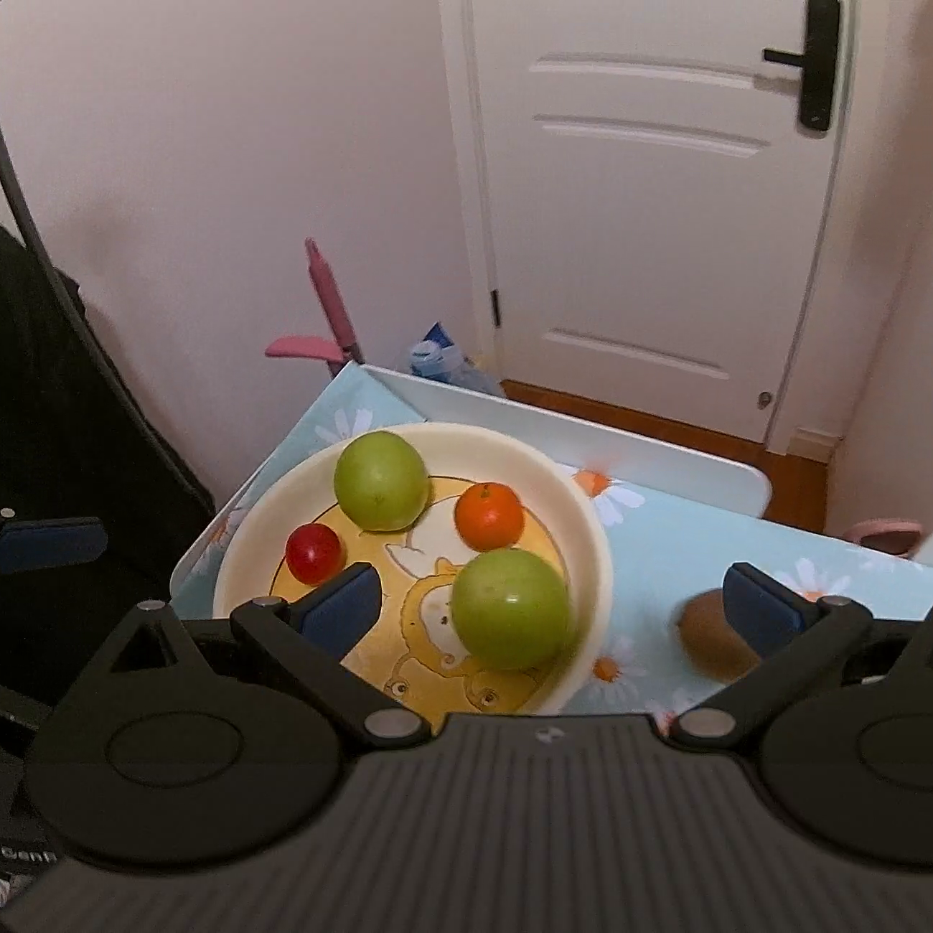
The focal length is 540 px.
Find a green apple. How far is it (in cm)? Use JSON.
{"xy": [379, 477], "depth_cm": 26.3}
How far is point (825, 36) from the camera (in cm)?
64.0
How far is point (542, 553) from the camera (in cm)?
27.8
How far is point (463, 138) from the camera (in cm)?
108.2
